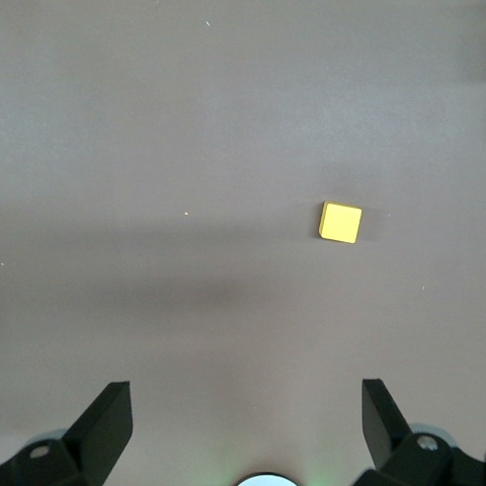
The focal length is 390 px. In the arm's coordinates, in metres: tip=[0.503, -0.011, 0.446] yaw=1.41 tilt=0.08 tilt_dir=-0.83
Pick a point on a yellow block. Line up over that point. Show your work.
Yellow block: at (340, 222)
Spot straight below the gripper: (277, 230)
Gap right in the image ≈ 0.091 m
Gap up in the image ≈ 0.018 m
Image right, in the arm's axes = (cos(yaw), sin(yaw)) = (cos(1.41), sin(1.41)) = (0.160, 0.987)
Image up, in the arm's axes = (-sin(yaw), cos(yaw)) = (-0.987, 0.160)
Move = gap right * image right + gap up * image up = 0.091 * (0.160, 0.987) + 0.018 * (-0.987, 0.160) = (-0.003, 0.093) m
New position = tip + move = (0.503, -0.011) + (-0.003, 0.093) = (0.500, 0.082) m
Distance to move = sqrt((-0.003)^2 + 0.093^2) = 0.093 m
Lined up already (within 0.02 m)? 0.093 >= 0.02, so no
